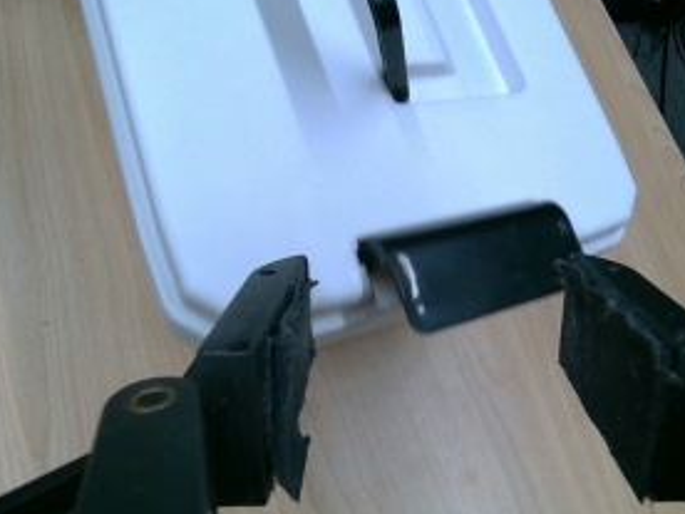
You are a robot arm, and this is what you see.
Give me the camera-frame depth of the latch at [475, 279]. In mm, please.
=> about 159 millimeters
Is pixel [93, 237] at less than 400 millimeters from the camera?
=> yes
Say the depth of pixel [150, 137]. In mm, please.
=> about 178 millimeters
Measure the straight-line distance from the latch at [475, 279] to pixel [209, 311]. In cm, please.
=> about 8.1 centimeters
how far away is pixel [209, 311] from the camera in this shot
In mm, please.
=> about 169 millimeters
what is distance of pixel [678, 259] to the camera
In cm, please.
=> about 38.7 centimeters
